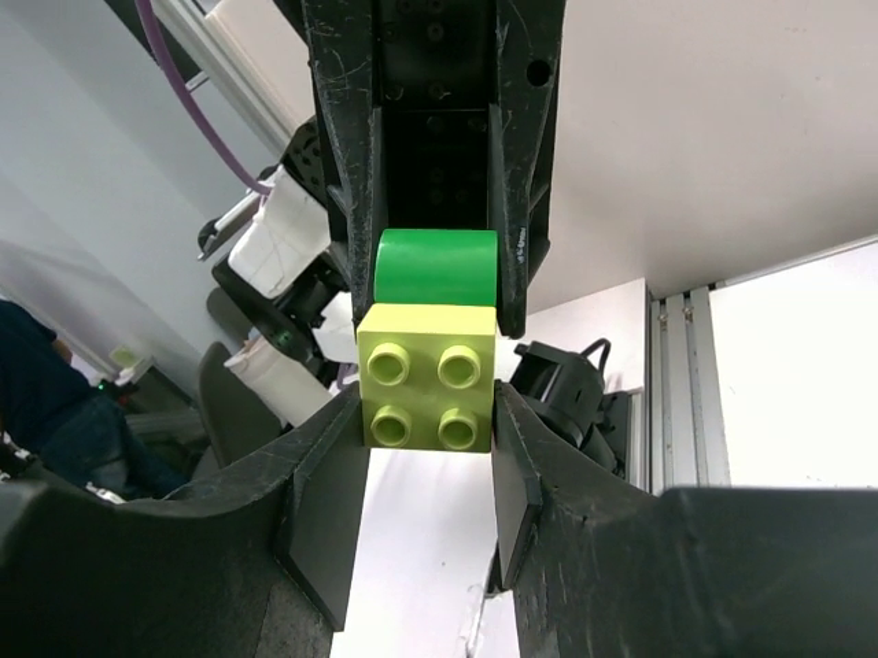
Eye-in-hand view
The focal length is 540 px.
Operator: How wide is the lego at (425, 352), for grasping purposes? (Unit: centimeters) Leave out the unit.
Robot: 3.1
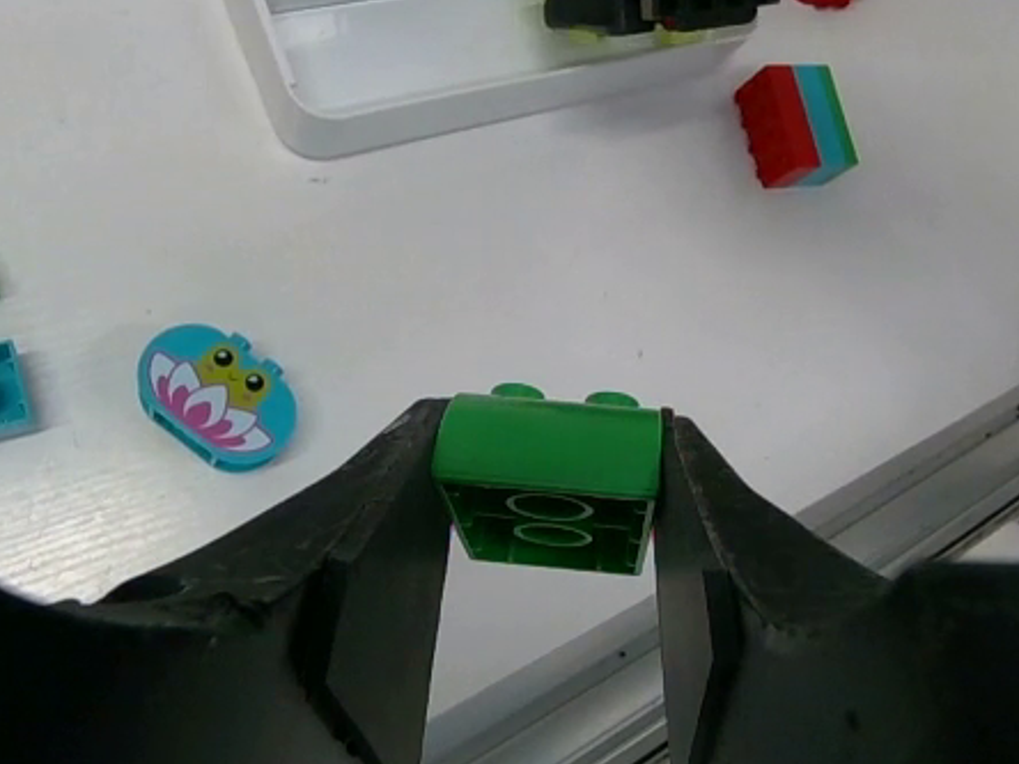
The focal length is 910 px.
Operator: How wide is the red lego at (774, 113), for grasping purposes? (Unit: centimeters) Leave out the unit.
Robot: 3.5
